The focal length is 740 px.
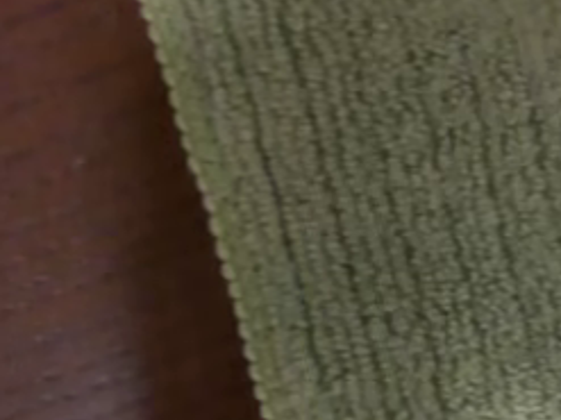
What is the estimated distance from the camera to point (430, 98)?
0.100 meters

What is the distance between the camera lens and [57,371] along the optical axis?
111 mm

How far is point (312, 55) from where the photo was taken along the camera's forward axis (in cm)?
10.2

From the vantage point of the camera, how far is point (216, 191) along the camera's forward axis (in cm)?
10.5

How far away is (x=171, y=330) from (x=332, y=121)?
37 millimetres

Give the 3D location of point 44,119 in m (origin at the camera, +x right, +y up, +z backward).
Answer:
(-0.030, 0.012, -0.110)

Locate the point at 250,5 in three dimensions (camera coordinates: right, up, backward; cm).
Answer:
(-0.3, 2.7, -10.3)

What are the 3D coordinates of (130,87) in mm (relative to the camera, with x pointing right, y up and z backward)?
(-19, 16, -108)

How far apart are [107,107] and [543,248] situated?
0.062 m

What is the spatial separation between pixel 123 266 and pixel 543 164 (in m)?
0.060

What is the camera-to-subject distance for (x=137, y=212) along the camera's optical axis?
0.356 feet

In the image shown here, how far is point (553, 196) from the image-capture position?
9.7 cm

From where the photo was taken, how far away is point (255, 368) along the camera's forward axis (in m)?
0.105

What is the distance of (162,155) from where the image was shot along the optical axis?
0.108 metres

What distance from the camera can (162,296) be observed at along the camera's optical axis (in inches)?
4.28

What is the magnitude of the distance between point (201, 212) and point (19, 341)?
0.031 meters

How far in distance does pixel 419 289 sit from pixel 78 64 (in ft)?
0.179

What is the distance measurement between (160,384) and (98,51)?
0.046m
